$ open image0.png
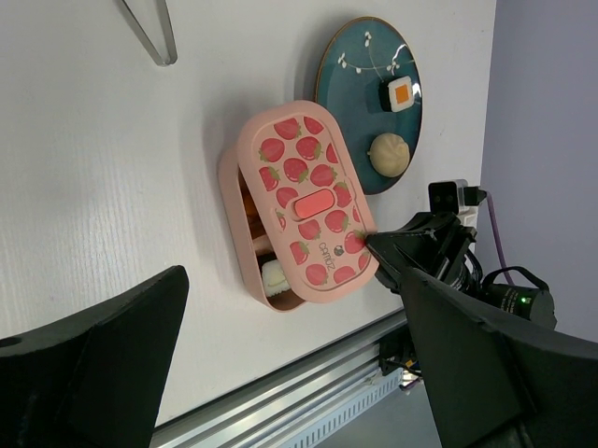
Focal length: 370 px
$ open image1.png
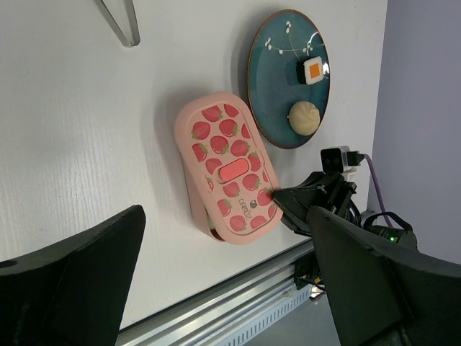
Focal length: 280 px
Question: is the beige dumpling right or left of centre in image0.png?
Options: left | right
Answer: right

